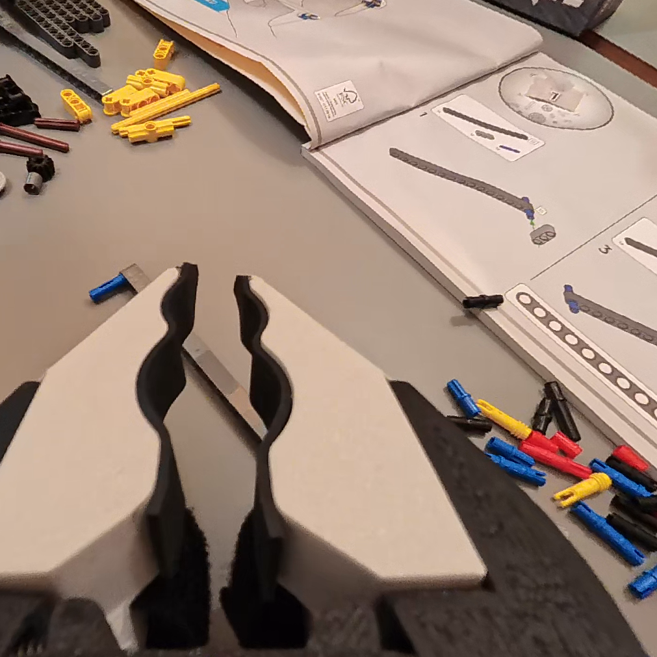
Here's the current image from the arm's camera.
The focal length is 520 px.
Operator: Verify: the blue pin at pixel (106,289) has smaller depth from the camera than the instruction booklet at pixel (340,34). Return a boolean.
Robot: true
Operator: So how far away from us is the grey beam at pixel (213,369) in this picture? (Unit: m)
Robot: roughly 0.196 metres
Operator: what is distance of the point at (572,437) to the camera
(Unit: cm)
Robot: roughly 22.0 centimetres
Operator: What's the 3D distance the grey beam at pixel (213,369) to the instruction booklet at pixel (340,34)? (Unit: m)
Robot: roughly 0.239 metres
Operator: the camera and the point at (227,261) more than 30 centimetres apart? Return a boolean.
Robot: false
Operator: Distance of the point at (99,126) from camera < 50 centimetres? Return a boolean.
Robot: true
